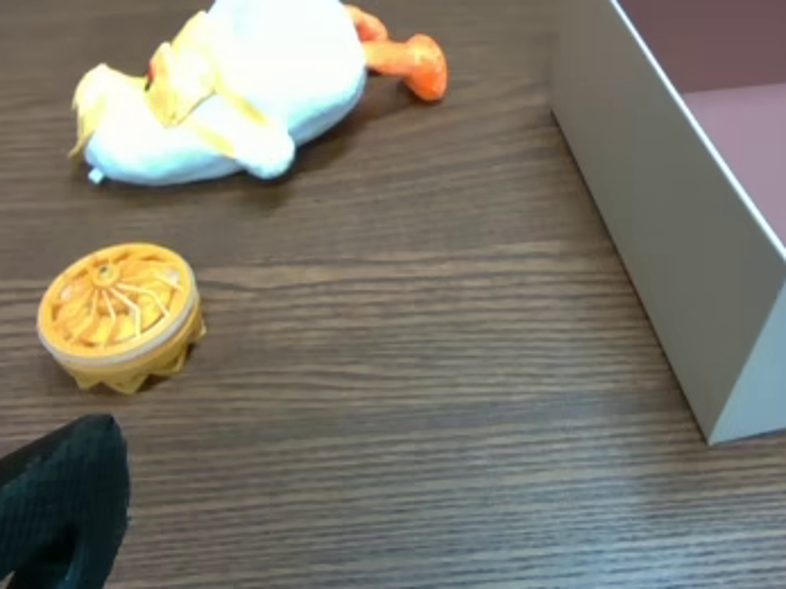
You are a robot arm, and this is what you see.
Q1. Suppose the round toy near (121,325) stays put and the duck gets nudged toward it. Seen from the camera, does the duck slide right or left?
A1. left

Q2. Suppose the round toy is pushed on its right side, camera view. Does it slide toward the duck?
A2. no

Q3. Rotate this image 180 degrees: would the round toy then appear lower than the duck?
A3. no

